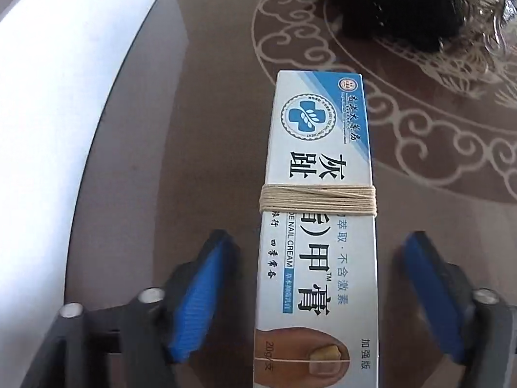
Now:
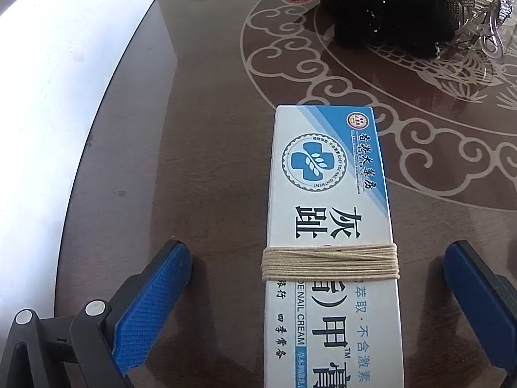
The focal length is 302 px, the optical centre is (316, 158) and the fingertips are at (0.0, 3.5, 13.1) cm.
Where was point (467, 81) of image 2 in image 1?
[468, 77]
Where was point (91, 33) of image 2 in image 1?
[106, 14]
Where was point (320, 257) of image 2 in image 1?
[309, 193]
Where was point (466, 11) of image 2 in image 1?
[472, 9]
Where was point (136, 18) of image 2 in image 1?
out of view
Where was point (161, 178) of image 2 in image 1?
[172, 154]
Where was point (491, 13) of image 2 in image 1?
[496, 13]
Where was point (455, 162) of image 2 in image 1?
[449, 154]
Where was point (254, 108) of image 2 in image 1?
[263, 92]
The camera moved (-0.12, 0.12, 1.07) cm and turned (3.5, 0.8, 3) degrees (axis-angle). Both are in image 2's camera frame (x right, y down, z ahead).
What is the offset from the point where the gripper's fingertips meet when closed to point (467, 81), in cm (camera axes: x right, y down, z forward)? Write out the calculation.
Same point in image 1: (468, 77)
Lens distortion: large, but it has little effect on this depth
With the camera's turn undone = (468, 77) rotated by (-3.5, -0.8, -3) degrees = (457, 89)
Shift in x = 457 - 467 = -10 px
Pixels from centre = 457 - 316 = 141 px
Depth = (focal length * move right - pixels from centre * move ahead) / shift = (302 * (-0.12) - 141 * 1.07) / (-10) = (-36.24 - 150.87) / (-10) = -187.11 / (-10) = 18.7 cm
Right of the camera ≈ 10.6 cm
Down from the camera ≈ -5.4 cm
From the fingertips = (right, down, depth) - fingertips = (10.6, -5.4, 18.7) - (0.0, 3.5, 13.1) = (10.6, -8.9, 5.6) cm
Would the fingertips close on that exact spot? no
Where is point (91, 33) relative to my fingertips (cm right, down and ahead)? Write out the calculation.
Same point in image 1: (106, 14)
Lens distortion: too large to triangulate
Depth by eye ≈ 15.2 cm
Right of the camera ≈ -15.6 cm
Down from the camera ≈ -8.6 cm
From the fingertips = (right, down, depth) - fingertips = (-15.6, -8.6, 15.2) - (0.0, 3.5, 13.1) = (-15.6, -12.1, 2.1) cm
Would the fingertips close on that exact spot? no
